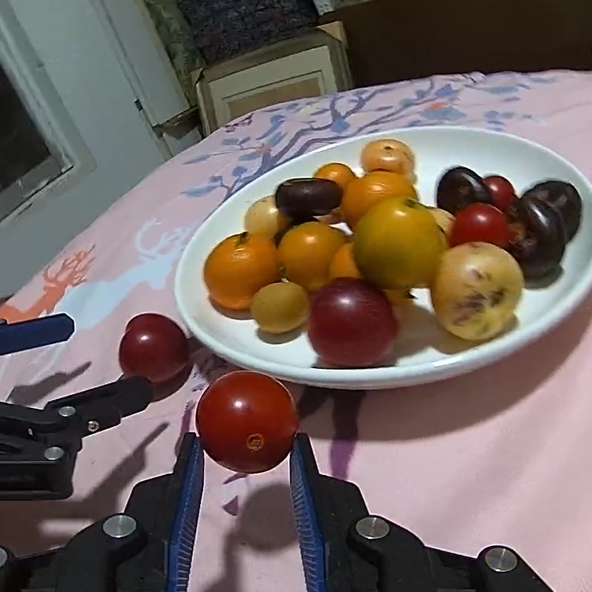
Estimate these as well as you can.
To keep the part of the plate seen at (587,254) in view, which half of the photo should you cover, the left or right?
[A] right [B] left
[B]

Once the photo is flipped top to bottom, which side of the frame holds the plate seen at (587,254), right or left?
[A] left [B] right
[B]

